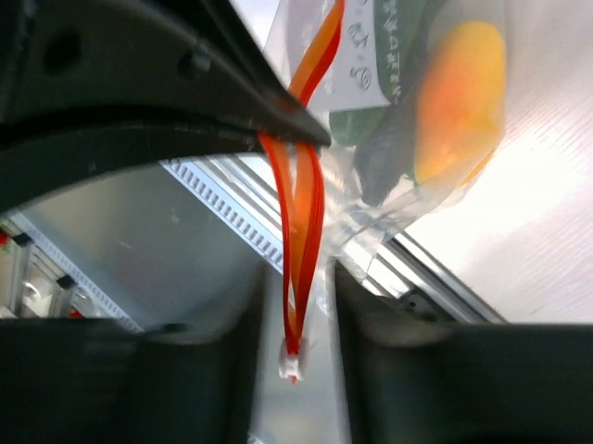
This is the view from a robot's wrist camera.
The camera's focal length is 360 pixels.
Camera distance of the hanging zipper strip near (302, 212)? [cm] Maybe 14.4 cm.
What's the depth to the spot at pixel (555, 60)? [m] 0.268 m, roughly.
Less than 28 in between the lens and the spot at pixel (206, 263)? Yes.
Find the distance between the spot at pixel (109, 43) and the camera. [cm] Roughly 7.8 cm from the viewpoint.
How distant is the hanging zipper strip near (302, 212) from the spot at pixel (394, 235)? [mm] It's about 257 mm.
